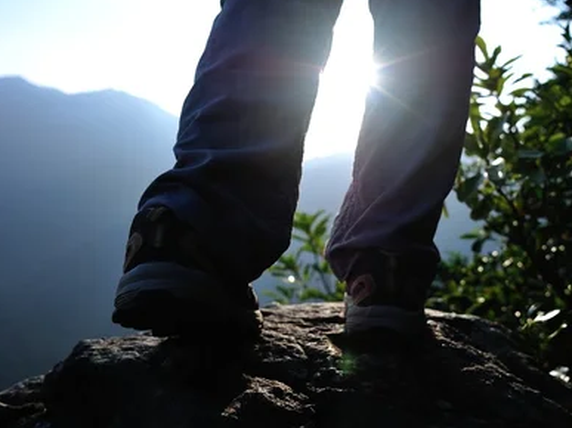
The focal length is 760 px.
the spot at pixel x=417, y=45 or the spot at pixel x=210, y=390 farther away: The spot at pixel x=417, y=45.
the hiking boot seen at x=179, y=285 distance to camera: 78.7 cm.
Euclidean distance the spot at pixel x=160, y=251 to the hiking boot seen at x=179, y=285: 5.3 cm.
